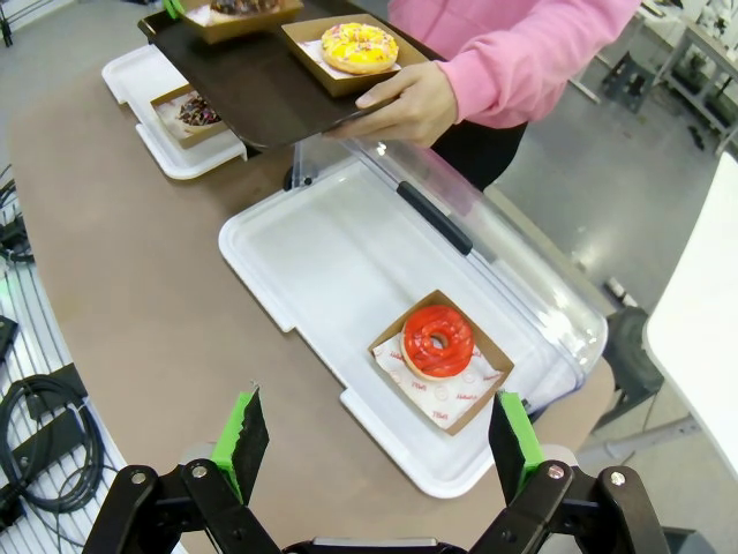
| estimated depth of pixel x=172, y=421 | 43.4 centimetres |
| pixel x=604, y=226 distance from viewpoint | 202.8 centimetres |
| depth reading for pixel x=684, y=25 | 266.9 centimetres |
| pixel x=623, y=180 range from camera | 227.5 centimetres |
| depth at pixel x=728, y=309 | 68.9 centimetres |
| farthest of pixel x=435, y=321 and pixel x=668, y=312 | pixel x=668, y=312 |
